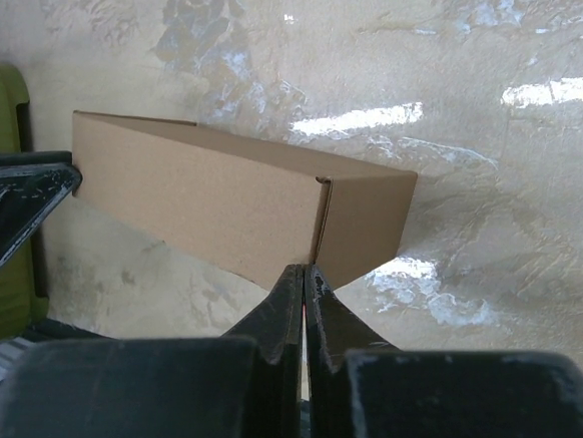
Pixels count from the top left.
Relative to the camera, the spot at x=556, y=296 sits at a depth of 178mm.
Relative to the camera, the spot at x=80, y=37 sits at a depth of 390mm.
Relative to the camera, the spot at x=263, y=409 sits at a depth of 45mm.
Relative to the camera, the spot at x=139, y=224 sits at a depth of 206mm.
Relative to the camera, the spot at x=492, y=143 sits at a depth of 187mm.
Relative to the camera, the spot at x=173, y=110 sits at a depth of 322mm.
